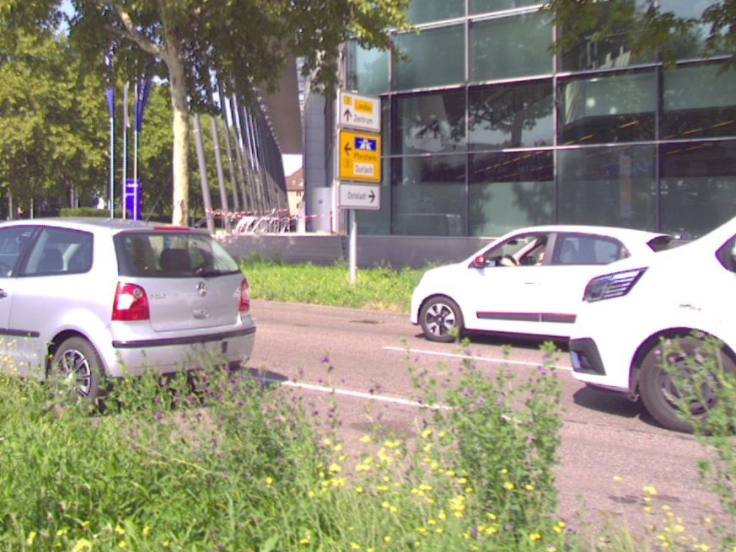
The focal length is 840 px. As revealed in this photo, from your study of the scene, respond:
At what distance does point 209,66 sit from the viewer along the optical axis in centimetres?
2324

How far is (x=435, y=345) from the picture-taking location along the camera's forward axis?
1139 centimetres

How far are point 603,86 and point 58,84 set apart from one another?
1285 inches

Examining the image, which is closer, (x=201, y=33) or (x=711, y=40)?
(x=711, y=40)

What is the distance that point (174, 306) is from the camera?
599 centimetres

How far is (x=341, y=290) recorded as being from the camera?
15.8m

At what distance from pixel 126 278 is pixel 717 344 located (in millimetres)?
4227

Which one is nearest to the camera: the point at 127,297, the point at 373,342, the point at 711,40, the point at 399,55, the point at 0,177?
the point at 127,297

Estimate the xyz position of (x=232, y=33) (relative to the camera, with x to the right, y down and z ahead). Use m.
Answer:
(-3.72, -6.51, 22.56)

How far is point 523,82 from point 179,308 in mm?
25380

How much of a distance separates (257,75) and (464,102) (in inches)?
254

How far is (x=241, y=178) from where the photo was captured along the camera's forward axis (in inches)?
2352

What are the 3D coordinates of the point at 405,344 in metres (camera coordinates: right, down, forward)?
(0.47, 0.88, 11.58)

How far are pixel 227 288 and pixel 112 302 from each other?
1059 mm

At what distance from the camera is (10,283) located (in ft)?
20.8

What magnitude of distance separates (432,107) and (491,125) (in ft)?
16.9

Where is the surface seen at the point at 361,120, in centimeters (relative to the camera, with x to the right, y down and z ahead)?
(-14, -304, 1687)

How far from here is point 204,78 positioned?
23.0 meters

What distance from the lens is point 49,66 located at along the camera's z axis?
173ft

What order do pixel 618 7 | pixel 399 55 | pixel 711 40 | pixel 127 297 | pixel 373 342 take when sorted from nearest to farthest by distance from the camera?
1. pixel 127 297
2. pixel 373 342
3. pixel 618 7
4. pixel 711 40
5. pixel 399 55

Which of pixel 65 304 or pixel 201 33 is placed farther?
pixel 201 33

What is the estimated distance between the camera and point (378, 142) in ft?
56.2

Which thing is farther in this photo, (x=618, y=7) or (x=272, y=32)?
(x=272, y=32)
